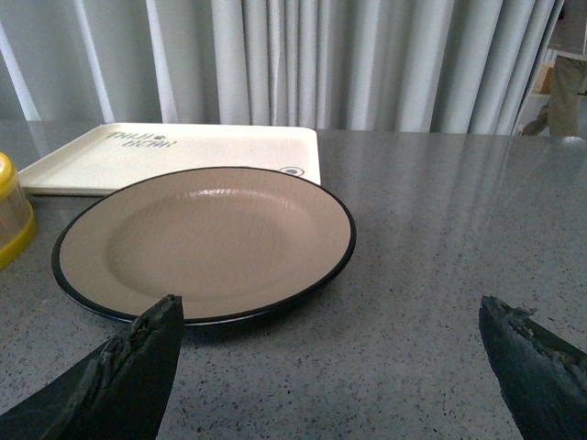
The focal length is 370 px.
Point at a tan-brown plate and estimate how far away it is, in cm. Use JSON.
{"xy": [237, 240], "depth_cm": 32.1}
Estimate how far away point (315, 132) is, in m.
0.63
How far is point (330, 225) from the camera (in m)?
0.30
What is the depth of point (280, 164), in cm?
53.4
